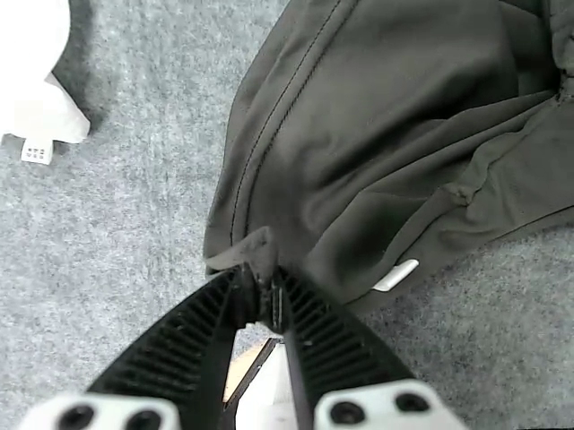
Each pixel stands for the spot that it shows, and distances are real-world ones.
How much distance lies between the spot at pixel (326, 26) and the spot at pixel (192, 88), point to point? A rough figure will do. ~71 mm.
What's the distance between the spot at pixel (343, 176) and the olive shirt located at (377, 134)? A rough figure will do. ~24 mm.
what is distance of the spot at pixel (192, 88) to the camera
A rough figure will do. ~206 mm.
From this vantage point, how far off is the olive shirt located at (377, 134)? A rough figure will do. ~185 mm.
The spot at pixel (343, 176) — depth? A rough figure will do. ~192 mm.
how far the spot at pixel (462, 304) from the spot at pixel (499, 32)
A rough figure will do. ~136 mm.
